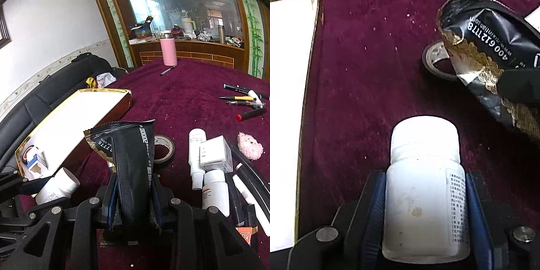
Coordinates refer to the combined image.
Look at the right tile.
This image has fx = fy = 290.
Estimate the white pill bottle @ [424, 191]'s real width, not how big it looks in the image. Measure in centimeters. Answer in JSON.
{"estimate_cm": 3}
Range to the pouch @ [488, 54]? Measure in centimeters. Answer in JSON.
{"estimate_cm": 16}
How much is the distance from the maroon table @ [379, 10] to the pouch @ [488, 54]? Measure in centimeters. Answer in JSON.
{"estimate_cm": 22}
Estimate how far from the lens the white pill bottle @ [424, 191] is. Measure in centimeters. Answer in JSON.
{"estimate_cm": 10}
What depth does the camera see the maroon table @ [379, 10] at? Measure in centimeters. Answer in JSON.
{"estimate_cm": 34}
